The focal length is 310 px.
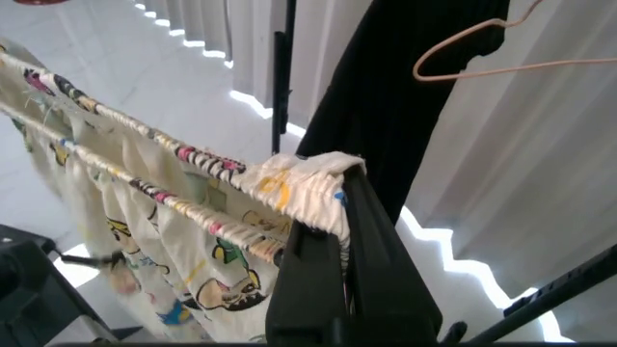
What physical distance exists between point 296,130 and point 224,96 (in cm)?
46.0

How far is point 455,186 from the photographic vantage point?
105.4cm

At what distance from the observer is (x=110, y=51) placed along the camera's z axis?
6.071 feet

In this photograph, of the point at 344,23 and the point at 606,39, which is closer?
the point at 606,39

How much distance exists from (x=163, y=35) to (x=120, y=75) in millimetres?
497

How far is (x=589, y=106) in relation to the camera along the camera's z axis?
27.11 inches

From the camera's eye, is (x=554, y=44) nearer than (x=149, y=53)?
Yes

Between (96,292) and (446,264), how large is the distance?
1.164m

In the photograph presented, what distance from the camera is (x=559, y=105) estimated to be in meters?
0.734

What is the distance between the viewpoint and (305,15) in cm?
122.3

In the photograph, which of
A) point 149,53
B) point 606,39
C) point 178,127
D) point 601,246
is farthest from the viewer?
point 149,53

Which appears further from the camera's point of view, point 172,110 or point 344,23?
point 172,110

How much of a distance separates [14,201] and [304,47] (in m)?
1.242

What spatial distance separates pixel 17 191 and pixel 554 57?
1.741 meters

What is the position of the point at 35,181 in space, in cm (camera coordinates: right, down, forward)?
(-103.8, 3.1, 118.0)

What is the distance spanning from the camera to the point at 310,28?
123.2 centimetres

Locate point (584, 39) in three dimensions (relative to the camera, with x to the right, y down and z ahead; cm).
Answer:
(60.3, -29.0, 65.5)

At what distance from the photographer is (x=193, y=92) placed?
167.6 cm

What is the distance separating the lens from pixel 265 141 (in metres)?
1.476

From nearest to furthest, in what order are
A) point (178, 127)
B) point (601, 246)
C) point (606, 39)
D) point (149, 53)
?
point (606, 39) → point (601, 246) → point (178, 127) → point (149, 53)

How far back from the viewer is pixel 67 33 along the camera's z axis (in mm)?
1925

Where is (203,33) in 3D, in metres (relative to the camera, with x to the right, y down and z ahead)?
(-0.618, -0.860, 1.889)

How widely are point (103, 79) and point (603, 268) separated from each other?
2059 mm
